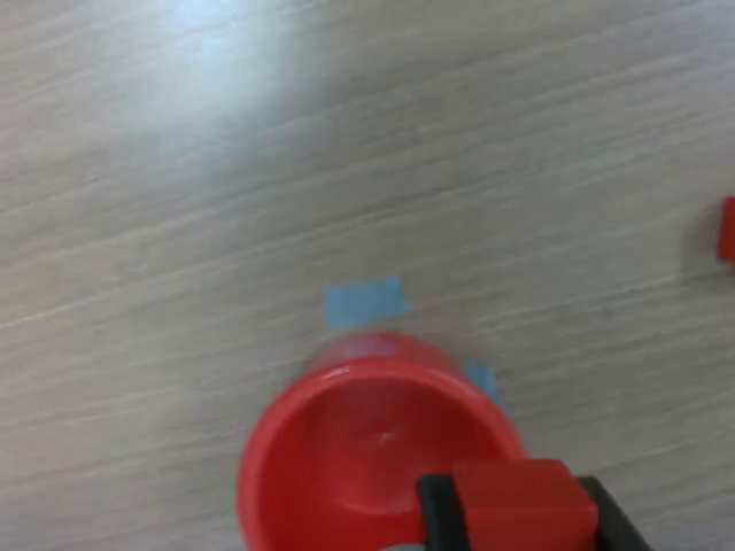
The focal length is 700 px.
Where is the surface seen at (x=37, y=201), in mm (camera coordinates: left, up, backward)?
(133, 31, -287)

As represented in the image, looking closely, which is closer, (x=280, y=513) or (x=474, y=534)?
(x=474, y=534)

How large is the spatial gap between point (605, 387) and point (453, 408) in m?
0.065

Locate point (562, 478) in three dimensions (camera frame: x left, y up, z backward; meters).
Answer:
(-0.041, -0.042, -0.147)

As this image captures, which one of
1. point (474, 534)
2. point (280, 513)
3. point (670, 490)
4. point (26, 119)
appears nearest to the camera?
point (474, 534)

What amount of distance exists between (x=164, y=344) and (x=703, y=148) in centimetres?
23.2

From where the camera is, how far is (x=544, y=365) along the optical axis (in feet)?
0.967

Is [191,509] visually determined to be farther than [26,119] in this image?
Yes

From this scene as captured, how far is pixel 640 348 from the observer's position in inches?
11.53

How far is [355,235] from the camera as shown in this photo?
0.943 ft

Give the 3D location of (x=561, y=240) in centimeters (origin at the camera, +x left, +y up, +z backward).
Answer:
(-7.9, 1.5, -28.6)

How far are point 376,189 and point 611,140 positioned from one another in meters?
0.095

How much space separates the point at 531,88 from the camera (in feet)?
0.908

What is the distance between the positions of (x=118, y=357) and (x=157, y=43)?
0.424 ft

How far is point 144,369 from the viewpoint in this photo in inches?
11.74

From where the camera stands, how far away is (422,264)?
0.289m

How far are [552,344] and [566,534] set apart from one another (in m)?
0.167

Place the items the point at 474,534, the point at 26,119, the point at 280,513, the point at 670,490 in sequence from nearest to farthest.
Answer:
the point at 474,534 → the point at 280,513 → the point at 26,119 → the point at 670,490

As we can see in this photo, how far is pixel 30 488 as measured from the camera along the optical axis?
12.11 inches

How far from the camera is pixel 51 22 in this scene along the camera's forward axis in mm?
276

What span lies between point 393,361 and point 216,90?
0.134 m

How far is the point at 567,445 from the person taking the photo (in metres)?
0.300

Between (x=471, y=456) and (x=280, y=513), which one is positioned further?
(x=471, y=456)
